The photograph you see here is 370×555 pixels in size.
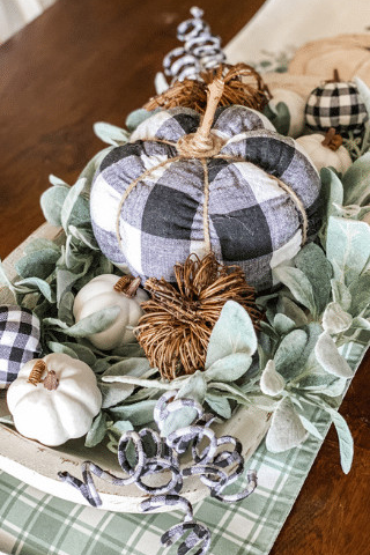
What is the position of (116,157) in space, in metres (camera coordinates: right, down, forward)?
(-0.05, -0.09, 0.55)

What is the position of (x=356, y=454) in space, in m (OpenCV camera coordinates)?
(0.13, 0.13, 0.53)

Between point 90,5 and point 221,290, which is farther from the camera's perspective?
point 90,5

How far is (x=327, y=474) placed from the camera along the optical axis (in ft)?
1.71

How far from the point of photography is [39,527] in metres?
0.51

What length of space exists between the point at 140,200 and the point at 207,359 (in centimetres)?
13

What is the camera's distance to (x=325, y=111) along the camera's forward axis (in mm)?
678

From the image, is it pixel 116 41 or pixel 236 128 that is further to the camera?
pixel 116 41

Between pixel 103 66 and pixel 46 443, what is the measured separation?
586mm

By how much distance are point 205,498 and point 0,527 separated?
15 cm

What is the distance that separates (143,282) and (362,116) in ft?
0.96

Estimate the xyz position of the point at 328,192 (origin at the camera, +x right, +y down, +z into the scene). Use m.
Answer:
(0.12, -0.07, 0.57)

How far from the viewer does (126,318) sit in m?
0.54

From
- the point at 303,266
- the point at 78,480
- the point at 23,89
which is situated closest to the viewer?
the point at 78,480

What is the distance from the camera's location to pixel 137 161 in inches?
21.3

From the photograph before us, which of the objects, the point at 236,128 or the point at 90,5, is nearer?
the point at 236,128

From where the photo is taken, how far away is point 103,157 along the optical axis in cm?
59

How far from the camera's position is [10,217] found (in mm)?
728

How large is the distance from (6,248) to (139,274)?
0.69ft

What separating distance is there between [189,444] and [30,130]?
1.61 ft

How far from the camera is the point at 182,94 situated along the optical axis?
0.63 meters

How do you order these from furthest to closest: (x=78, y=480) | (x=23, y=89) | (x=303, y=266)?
(x=23, y=89), (x=303, y=266), (x=78, y=480)

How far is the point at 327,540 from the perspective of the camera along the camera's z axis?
0.48 meters
